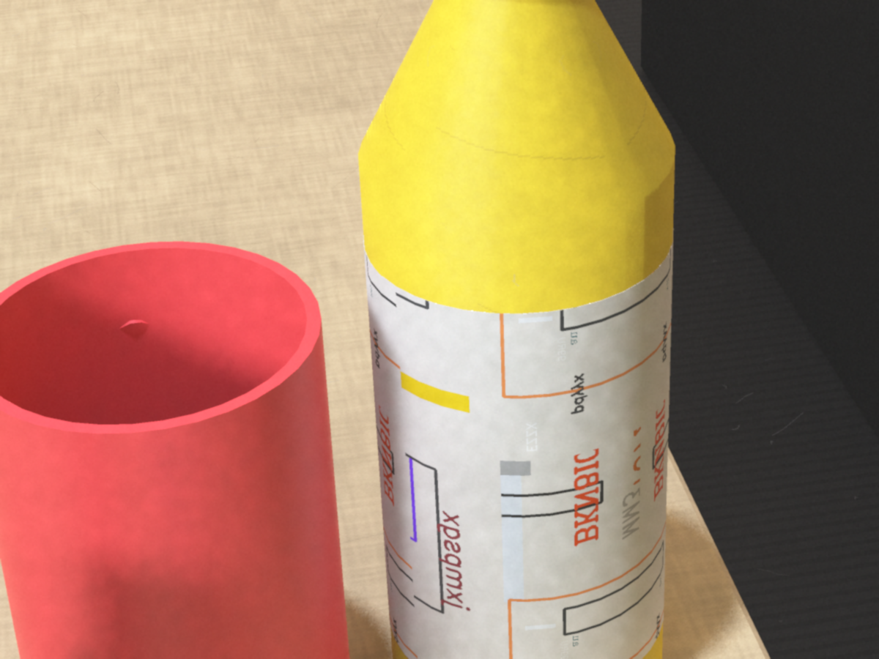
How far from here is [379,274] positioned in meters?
0.427

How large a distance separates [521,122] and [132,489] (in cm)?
10.5

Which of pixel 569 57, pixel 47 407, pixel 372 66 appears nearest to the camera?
pixel 569 57

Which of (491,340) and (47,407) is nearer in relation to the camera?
(491,340)

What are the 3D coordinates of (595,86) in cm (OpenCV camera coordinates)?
(3.1, -4.8, 40.4)

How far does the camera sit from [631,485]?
0.446 m

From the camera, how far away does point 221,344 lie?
464 millimetres

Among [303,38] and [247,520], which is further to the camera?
[303,38]

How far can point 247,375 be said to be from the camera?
0.465 m

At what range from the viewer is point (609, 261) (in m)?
0.411

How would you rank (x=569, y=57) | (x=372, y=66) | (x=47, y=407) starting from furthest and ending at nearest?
(x=372, y=66)
(x=47, y=407)
(x=569, y=57)

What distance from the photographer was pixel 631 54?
7.792ft

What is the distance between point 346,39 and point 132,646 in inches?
17.47

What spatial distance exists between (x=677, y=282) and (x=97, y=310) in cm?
151.0

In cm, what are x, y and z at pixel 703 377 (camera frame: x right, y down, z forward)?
(23.4, 4.3, 179.5)

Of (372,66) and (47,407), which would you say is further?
(372,66)

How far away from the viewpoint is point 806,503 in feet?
5.364

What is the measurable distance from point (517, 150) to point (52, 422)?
0.347 feet

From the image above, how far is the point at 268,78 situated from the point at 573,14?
0.406m

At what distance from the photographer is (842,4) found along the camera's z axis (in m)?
1.651

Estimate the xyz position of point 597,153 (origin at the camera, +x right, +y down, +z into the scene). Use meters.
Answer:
(0.031, -0.035, 0.403)

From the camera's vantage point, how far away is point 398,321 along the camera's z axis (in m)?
0.427

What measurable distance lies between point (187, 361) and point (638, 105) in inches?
4.92
